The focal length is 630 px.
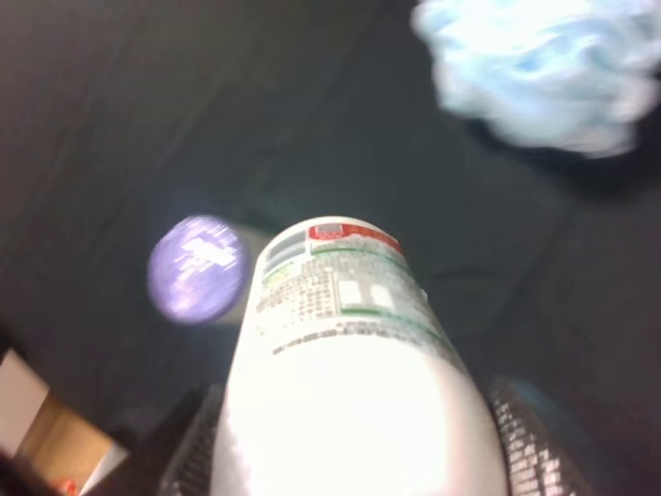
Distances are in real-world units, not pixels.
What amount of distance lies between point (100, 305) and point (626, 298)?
40.4 cm

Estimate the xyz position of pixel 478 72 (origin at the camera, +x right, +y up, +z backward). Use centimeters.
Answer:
(8.4, 10.1, -36.3)

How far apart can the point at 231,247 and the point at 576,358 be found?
0.739 ft

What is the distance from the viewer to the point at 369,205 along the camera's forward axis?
0.461 m

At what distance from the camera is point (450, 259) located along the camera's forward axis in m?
0.434

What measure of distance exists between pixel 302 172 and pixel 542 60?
0.203 metres

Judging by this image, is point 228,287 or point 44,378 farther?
point 44,378

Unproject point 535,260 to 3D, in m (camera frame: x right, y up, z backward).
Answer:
(0.133, -0.008, -0.414)

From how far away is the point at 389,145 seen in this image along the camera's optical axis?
0.461 metres

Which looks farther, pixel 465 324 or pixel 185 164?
pixel 185 164

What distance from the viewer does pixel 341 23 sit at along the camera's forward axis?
0.489 meters

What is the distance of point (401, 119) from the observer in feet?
1.511

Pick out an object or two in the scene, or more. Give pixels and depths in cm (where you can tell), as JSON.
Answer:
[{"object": "pouf", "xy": [537, 62], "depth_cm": 34.0}, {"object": "bottle", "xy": [351, 362]}]

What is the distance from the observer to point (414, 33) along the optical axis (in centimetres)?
46.6

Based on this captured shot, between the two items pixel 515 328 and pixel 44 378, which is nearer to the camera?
pixel 515 328

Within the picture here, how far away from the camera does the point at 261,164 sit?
0.497 m

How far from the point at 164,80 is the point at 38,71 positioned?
0.144m

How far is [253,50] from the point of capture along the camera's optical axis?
0.514m
